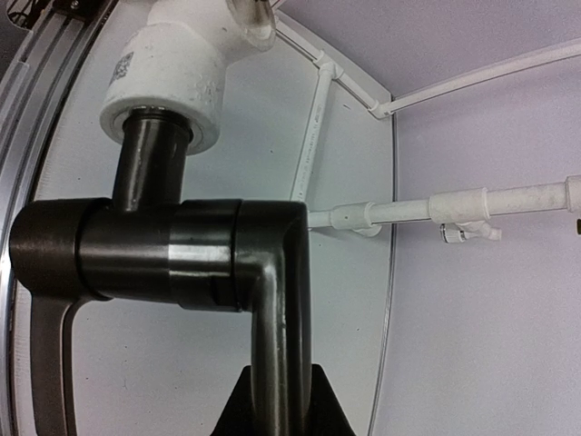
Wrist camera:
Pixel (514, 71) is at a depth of 46 cm.
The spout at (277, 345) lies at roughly 6 cm from the camera.
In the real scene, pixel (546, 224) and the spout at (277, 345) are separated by 68 cm, point to point.
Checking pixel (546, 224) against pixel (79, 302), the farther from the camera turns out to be pixel (546, 224).
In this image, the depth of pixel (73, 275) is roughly 6 cm.
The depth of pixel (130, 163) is 7 cm.
